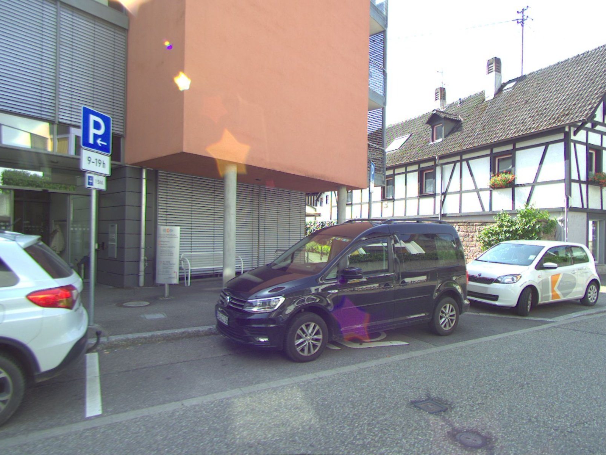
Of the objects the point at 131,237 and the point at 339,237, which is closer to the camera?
the point at 339,237

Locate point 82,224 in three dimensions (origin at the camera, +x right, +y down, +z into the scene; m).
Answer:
(-6.54, -0.09, 11.07)

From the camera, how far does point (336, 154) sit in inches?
466

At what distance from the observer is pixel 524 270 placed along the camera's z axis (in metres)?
7.70

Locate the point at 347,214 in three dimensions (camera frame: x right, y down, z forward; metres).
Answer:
(3.03, -0.82, 25.19)

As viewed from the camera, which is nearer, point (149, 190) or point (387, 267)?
point (387, 267)

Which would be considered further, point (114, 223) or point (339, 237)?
point (114, 223)

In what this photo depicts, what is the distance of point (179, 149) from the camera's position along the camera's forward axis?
7618 mm

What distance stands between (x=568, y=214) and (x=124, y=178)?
48.7 feet

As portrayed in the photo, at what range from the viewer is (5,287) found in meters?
3.15

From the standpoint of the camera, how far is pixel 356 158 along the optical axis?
42.1 ft

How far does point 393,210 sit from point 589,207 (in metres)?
9.13

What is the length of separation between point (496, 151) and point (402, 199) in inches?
229

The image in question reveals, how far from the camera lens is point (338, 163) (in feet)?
39.2

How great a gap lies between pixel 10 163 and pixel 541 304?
13.2 metres

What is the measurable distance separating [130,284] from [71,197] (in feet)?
14.6

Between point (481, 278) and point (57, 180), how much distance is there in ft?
38.6

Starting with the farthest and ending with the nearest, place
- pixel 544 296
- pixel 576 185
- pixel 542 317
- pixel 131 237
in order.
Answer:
pixel 576 185 > pixel 131 237 > pixel 544 296 > pixel 542 317

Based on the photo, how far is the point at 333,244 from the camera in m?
6.79

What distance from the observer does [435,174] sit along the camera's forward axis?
61.2ft

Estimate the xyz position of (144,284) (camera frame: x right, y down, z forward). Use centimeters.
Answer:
(-407, 141, 956)

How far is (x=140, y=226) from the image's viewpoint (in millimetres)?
9468

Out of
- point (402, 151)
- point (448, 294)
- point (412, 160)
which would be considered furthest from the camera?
point (402, 151)
